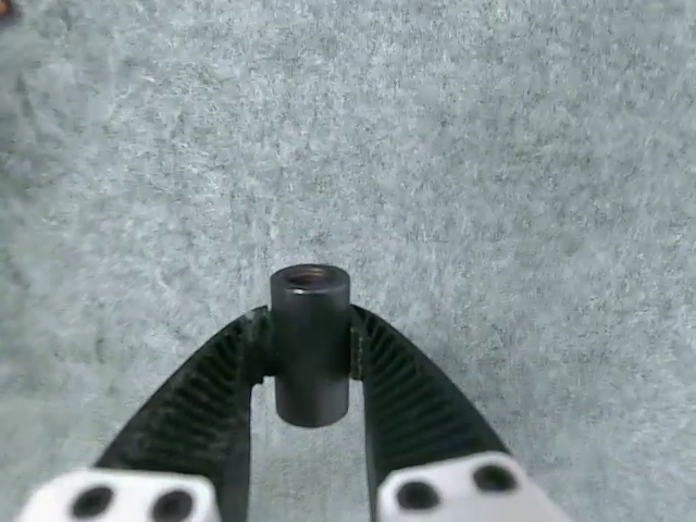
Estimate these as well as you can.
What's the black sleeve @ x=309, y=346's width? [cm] About 2.0 centimetres
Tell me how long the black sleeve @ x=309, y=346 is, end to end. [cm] About 4.4 centimetres
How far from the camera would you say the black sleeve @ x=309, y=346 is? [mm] About 125 millimetres
